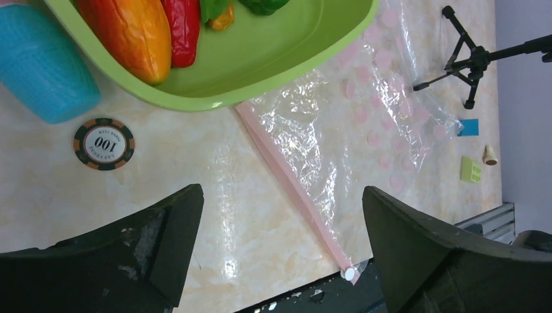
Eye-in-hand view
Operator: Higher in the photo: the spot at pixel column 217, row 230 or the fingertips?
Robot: the fingertips
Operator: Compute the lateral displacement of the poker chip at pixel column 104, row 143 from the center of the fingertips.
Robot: left by 13.3 cm
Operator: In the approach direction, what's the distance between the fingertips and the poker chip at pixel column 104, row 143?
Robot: 6.1 cm
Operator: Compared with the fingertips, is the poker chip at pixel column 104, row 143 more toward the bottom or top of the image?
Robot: top
